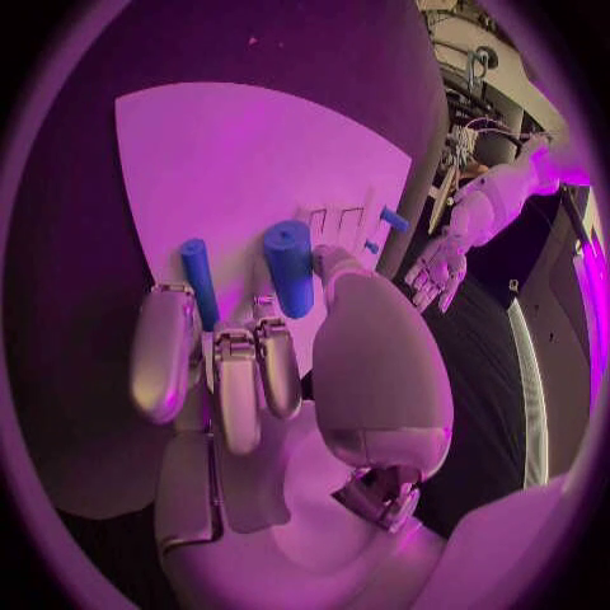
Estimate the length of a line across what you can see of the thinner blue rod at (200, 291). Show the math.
Real size: about 4.7 cm
Endpoints: (190, 239), (209, 331)
Apparent size = sqrt((209 - 190)^2 + (331 - 239)^2) = 94 px
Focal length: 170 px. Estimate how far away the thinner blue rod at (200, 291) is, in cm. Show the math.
Distance from the camera = focal length * real size / apparent size = 170 * 4.7 / 94 = 8.5 cm
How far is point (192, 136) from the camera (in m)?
0.06
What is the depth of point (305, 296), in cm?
13.2
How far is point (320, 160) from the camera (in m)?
0.12
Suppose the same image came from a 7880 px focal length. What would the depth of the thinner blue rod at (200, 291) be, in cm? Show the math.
Distance from the camera = focal length * real size / apparent size = 7880 * 4.7 / 94 = 394.0 cm
